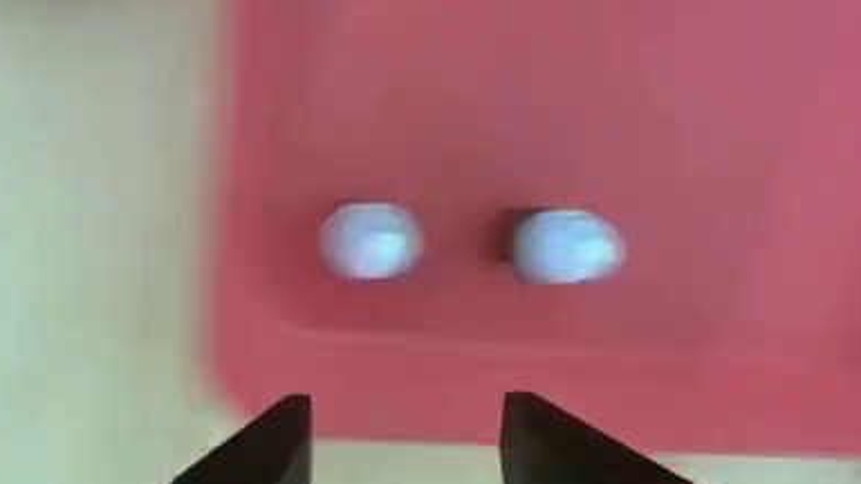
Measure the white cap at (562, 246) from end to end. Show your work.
Real size ≈ 2.5 cm
Edges: (514, 246), (622, 246)
Size in the image = 622 − 514 = 108 px
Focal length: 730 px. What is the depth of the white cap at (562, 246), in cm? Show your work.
Distance from the camera = focal length × real size ÷ size in the image = 730 × 2.5 ÷ 108 = 16.9 cm
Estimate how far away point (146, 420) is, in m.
0.203
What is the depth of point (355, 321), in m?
0.206
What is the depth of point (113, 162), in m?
0.194
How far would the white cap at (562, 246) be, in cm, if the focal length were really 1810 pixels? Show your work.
Distance from the camera = focal length × real size ÷ size in the image = 1810 × 2.5 ÷ 108 = 41.9 cm
